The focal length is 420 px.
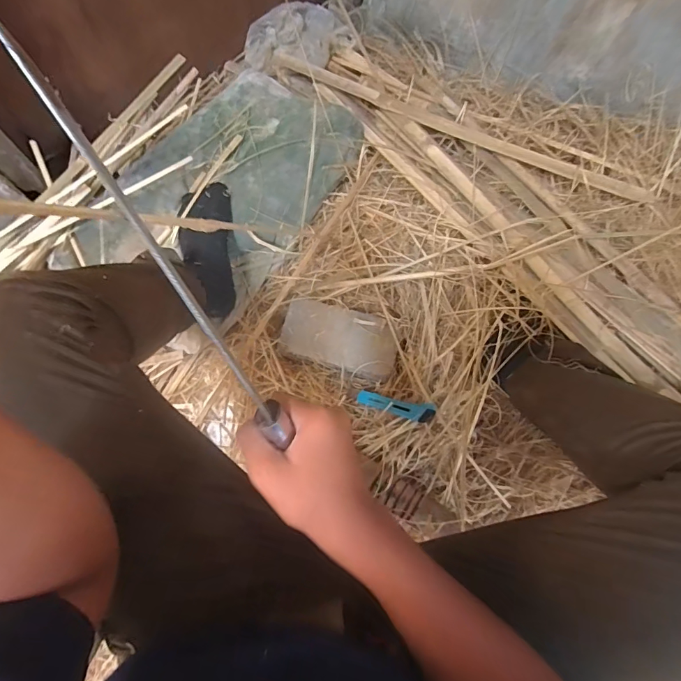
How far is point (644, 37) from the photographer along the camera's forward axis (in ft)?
2.127

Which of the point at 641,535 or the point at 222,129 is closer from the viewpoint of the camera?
the point at 641,535

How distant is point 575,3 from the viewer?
0.685 meters

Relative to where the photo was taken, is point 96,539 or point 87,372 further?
point 87,372

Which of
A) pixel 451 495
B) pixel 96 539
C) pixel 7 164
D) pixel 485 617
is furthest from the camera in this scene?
pixel 7 164

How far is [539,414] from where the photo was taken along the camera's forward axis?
0.547m

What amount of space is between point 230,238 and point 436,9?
657 mm

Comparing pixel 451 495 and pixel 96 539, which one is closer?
pixel 96 539

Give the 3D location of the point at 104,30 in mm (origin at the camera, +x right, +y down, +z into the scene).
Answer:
(-437, -573, 772)

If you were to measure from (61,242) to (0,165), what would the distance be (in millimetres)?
171

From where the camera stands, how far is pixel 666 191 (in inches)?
26.16

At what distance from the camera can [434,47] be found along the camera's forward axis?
939 mm

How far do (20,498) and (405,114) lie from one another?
865 millimetres

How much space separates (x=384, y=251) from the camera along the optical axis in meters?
0.802

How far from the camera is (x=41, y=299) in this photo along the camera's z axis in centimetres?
35.9

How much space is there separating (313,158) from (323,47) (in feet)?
1.264

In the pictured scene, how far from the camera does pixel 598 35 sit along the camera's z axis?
0.687 metres

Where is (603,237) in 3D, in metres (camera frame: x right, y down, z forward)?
(0.415, -0.162, 0.657)

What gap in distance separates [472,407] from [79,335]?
1.648 ft

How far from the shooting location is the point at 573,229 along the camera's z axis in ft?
2.117

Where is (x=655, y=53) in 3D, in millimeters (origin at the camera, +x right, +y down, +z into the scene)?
(486, -443, 645)

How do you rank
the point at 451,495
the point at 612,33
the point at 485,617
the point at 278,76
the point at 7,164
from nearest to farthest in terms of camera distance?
1. the point at 485,617
2. the point at 451,495
3. the point at 612,33
4. the point at 7,164
5. the point at 278,76

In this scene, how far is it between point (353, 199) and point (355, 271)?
16.0cm
